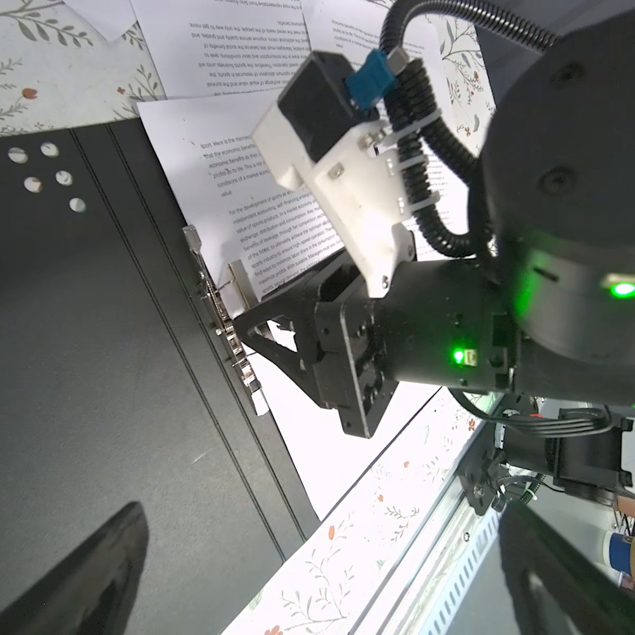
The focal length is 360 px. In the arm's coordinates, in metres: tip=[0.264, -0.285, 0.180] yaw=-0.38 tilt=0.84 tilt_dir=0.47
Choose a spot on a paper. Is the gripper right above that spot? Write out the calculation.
Paper: at (224, 47)
Spot straight below the gripper: (163, 433)
Gap right in the picture: about 0.028 m
Gap up in the picture: about 0.261 m
Picture right, in the arm's axes = (cos(yaw), sin(yaw)) = (cos(-0.38), sin(-0.38)) = (0.929, -0.371)
Picture up, in the arm's axes = (-sin(yaw), cos(yaw)) = (0.371, 0.929)
Move = gap right * picture right + gap up * picture up = 0.028 * (0.929, -0.371) + 0.261 * (0.371, 0.929) = (0.123, 0.232) m
Target = tip + move = (0.264, -0.285) + (0.123, 0.232) = (0.387, -0.053) m
Distance to move = sqrt(0.123^2 + 0.232^2) = 0.263 m
Lined up (within 0.02 m)? 0.263 >= 0.02, so no
